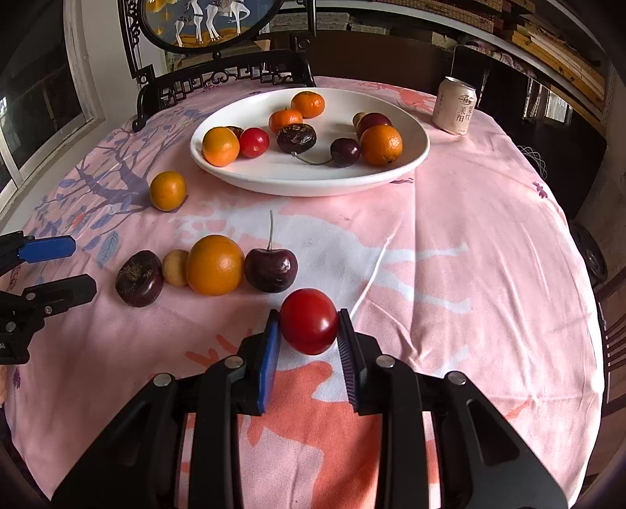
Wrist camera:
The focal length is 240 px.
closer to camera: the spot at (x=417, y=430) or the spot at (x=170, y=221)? The spot at (x=417, y=430).
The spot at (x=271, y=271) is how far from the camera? 0.131 metres.
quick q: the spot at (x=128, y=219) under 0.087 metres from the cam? No.
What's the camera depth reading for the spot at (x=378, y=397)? 0.064 metres.
